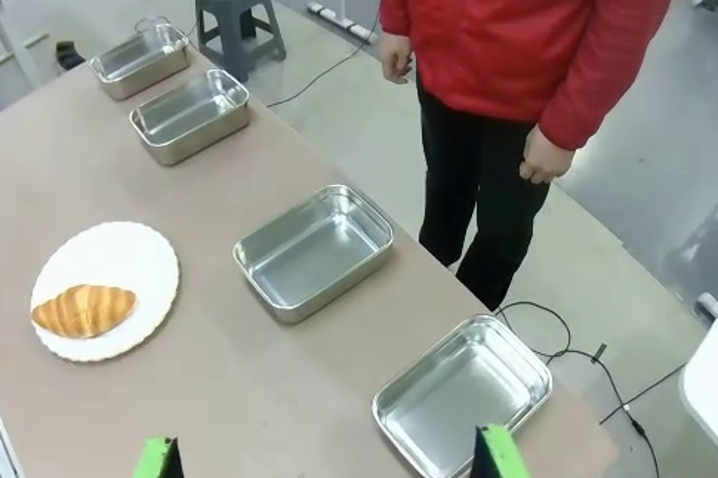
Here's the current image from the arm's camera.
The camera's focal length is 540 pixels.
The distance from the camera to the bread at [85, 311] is 65.3 cm.
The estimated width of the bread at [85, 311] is 7.0 cm.
